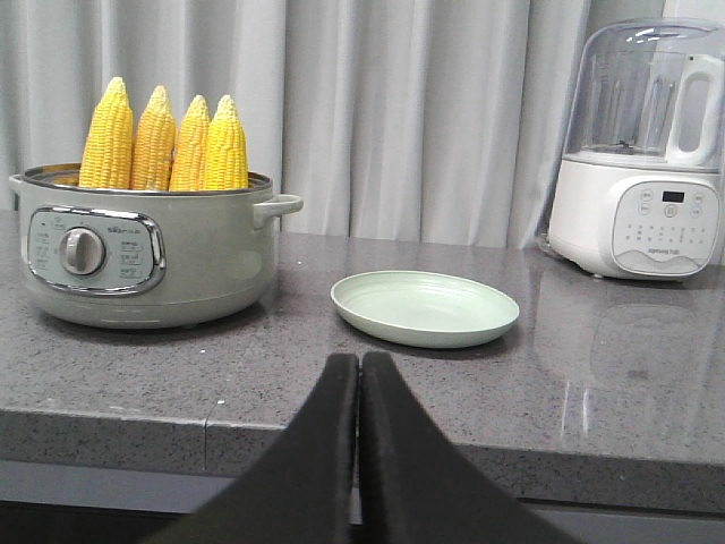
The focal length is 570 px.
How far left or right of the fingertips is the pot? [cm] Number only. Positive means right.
-20.0
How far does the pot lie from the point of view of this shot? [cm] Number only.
47.4
